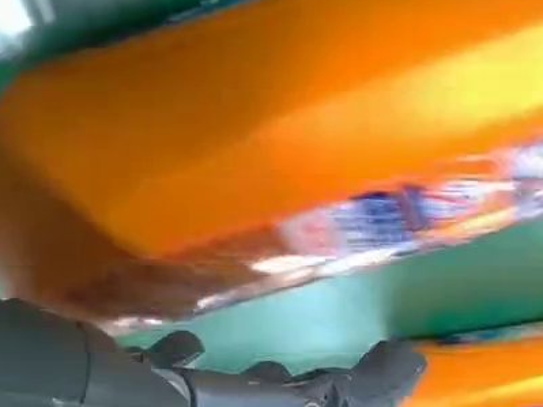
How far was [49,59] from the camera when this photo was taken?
0.566ft

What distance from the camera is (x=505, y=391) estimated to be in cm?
40.4

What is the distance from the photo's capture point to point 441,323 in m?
0.443

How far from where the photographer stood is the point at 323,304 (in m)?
0.392

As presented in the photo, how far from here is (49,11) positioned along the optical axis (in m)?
0.160

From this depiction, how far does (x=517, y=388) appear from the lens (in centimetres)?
40.3

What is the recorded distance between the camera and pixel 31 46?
17.1cm

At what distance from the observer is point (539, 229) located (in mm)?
303

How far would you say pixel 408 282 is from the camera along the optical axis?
1.196 feet
